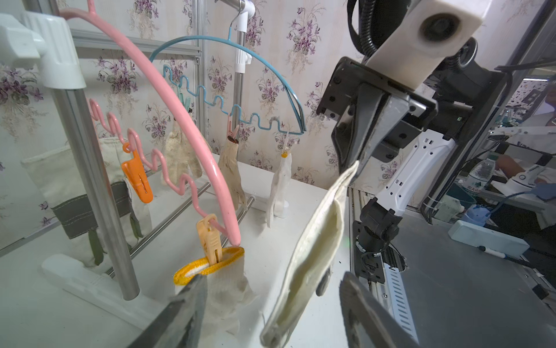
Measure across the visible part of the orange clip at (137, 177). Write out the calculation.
Real size ≈ 6.2 cm
Opposite edges: (129, 160), (148, 202)
Size in the image = sqrt((148 - 129)^2 + (202 - 160)^2) = 46 px
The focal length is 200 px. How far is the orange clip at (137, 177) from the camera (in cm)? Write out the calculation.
Depth = focal length * real size / size in the image = 200 * 6.2 / 46 = 27.0 cm
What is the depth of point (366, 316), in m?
0.070
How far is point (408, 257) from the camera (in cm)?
56.7
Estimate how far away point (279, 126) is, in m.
0.834
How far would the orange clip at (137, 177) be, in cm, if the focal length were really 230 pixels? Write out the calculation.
Depth = focal length * real size / size in the image = 230 * 6.2 / 46 = 31.0 cm
